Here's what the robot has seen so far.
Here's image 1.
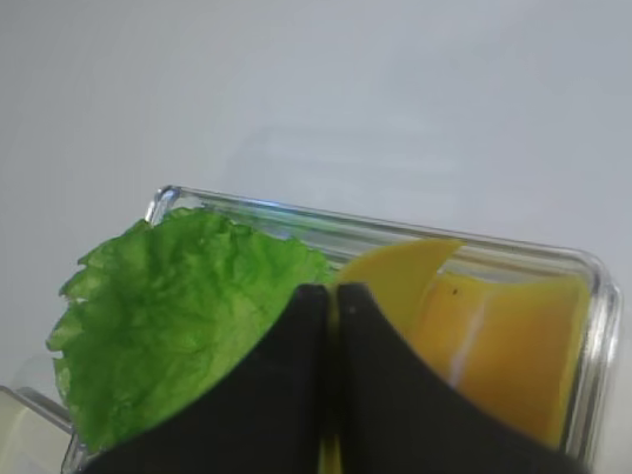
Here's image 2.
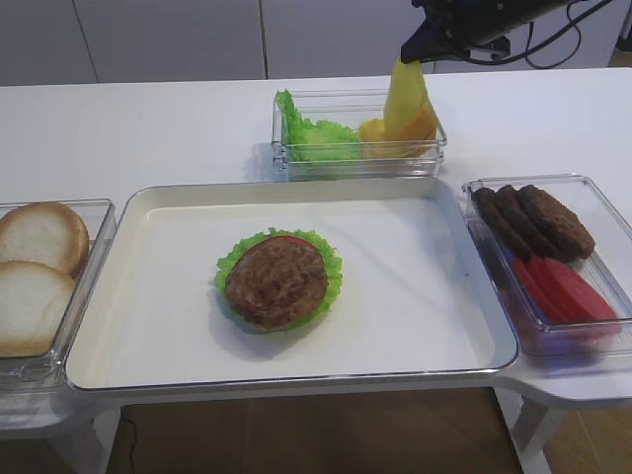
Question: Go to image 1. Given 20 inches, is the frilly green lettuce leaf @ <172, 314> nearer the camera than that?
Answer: yes

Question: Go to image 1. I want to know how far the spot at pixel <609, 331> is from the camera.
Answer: 8.4 inches

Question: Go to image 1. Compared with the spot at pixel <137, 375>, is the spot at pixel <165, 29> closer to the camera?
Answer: no

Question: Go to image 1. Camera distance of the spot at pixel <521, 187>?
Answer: 9.7 inches

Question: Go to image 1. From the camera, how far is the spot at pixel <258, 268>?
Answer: 10.6 inches

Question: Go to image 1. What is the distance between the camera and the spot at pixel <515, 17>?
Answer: 10.6 inches

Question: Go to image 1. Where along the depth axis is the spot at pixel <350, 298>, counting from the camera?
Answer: 4.3 inches

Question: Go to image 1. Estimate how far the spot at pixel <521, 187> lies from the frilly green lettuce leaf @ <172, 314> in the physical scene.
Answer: 6.4 inches

